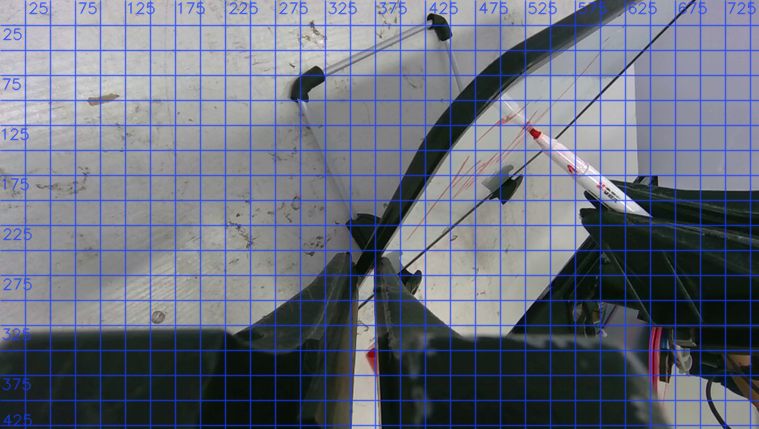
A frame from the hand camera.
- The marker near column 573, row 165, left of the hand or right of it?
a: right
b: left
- a
